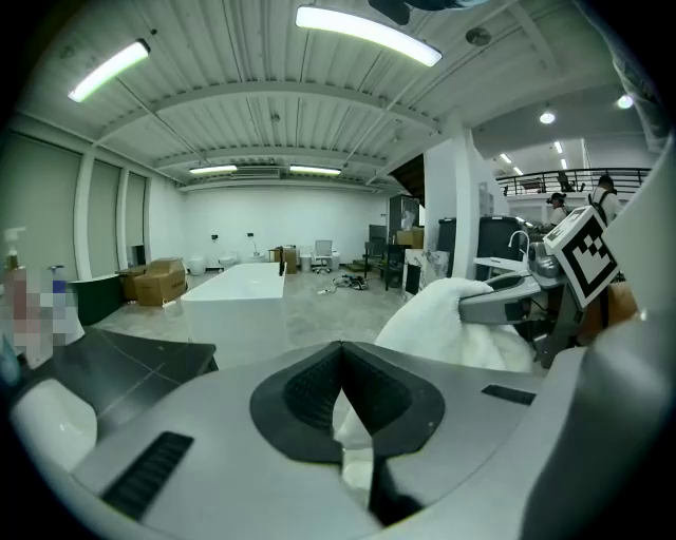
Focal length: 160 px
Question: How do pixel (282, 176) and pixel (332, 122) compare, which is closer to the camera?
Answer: pixel (332, 122)

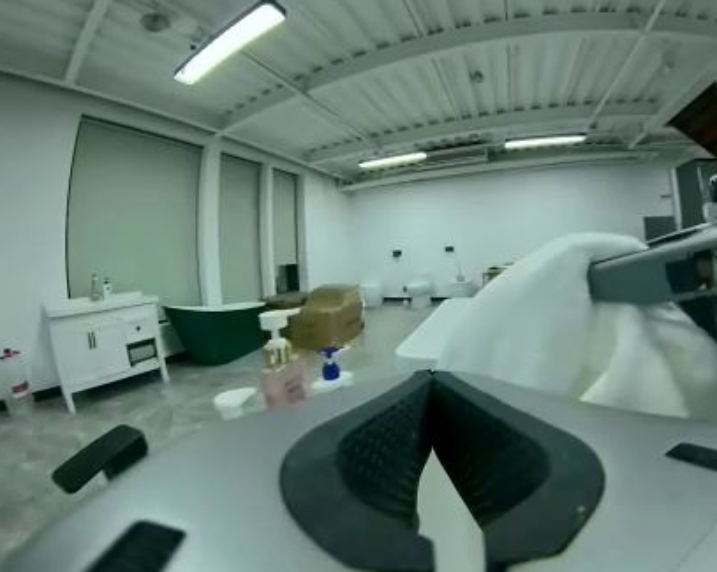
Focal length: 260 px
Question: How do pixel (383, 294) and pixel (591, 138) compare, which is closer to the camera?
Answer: pixel (591, 138)

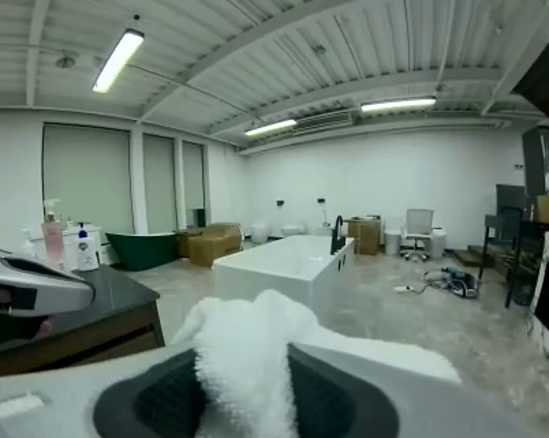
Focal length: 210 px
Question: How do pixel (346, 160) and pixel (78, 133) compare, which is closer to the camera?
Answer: pixel (78, 133)

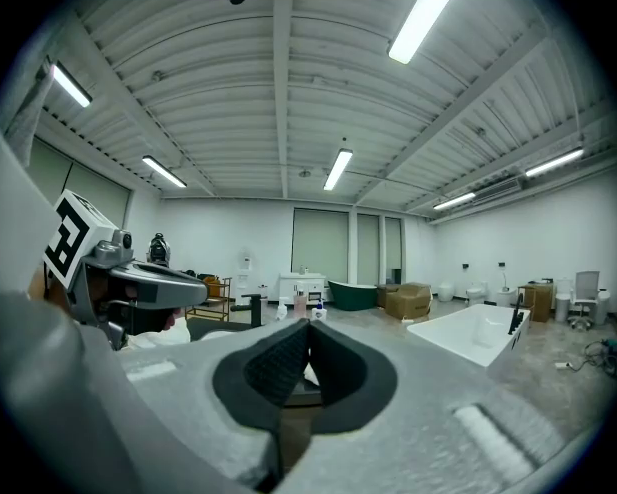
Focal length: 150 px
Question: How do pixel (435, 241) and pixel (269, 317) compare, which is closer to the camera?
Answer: pixel (269, 317)

